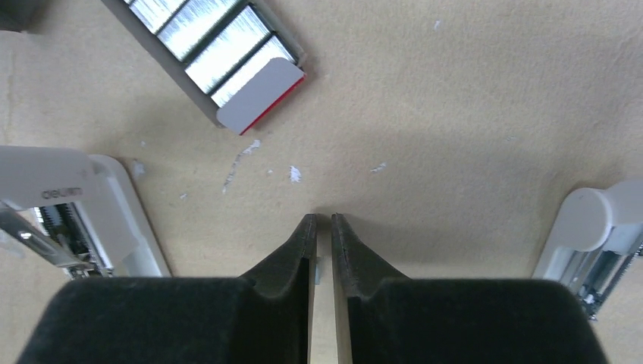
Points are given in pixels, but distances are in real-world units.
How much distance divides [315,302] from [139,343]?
0.146 m

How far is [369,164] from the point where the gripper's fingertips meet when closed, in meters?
0.033

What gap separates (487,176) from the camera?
142 millimetres

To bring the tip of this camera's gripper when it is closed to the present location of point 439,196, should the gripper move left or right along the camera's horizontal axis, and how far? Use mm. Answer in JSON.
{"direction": "right", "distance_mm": 51}

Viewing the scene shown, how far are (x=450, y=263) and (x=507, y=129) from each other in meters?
0.067

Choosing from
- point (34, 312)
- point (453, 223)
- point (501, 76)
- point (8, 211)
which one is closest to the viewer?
point (8, 211)

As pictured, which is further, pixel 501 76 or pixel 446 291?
pixel 501 76

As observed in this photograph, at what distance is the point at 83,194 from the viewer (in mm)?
122

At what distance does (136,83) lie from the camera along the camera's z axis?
0.134m

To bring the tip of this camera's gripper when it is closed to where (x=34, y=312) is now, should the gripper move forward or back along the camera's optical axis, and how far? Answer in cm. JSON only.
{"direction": "forward", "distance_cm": 3.1}

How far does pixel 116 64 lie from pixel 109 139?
3.3 centimetres

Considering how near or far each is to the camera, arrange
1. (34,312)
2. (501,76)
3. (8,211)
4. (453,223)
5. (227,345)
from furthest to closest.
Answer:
(34,312), (453,223), (501,76), (8,211), (227,345)

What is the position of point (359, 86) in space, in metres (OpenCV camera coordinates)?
(0.013, -0.040, 0.131)

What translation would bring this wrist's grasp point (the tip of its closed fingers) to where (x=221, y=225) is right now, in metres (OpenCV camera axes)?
(-0.049, 0.003, 0.006)

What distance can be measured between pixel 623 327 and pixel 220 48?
232mm

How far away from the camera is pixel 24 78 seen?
0.135 m

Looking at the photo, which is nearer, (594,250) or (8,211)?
(8,211)

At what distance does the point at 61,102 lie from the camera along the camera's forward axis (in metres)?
0.138

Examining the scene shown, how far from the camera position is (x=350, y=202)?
14.9 cm

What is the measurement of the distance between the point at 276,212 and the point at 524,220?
11.3cm

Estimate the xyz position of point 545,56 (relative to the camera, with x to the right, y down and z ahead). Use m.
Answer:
(0.083, -0.050, 0.124)

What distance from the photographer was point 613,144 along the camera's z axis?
0.135 m

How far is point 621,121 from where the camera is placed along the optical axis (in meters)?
0.131

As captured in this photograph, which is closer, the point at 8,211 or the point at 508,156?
the point at 8,211

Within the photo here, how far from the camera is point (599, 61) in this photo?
12.4 centimetres

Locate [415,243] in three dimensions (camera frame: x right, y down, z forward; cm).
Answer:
(4.1, 2.6, 15.5)

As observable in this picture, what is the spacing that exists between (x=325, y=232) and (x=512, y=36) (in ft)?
0.360
